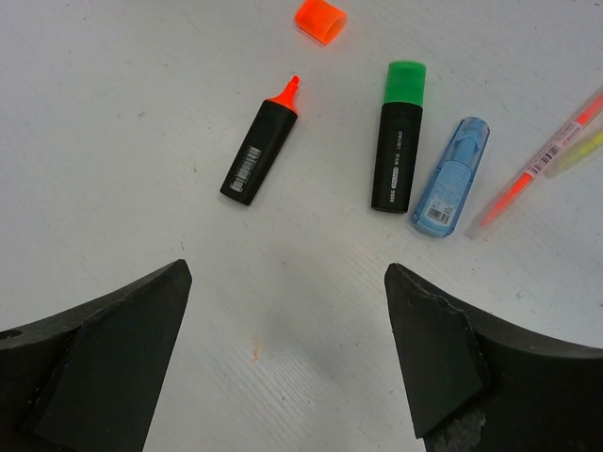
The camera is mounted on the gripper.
1. Not the pixel distance, the real one: how far is the surface at (515, 226) from the surface at (157, 119)? I need it in centimeters. Return JSON.
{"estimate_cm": 26.7}
2. Is the surface at (124, 313) farther from the camera than the surface at (157, 119), or is it the other way around? Return JSON.
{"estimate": "surface at (157, 119)"}
3. Looking at this photo, what's the depth of the surface at (372, 180)? I need it in centimeters. Return JSON.
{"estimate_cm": 25.4}
4. I'd like the distance from the camera to the surface at (515, 226). I need it in centimeters. Return JSON.
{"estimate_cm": 23.7}
5. the depth at the surface at (108, 141)? I need it in centimeters. Return JSON.
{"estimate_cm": 28.5}
6. Does the camera see the surface at (203, 81) from a shorter distance than the surface at (564, 185)? Return JSON.
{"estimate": false}
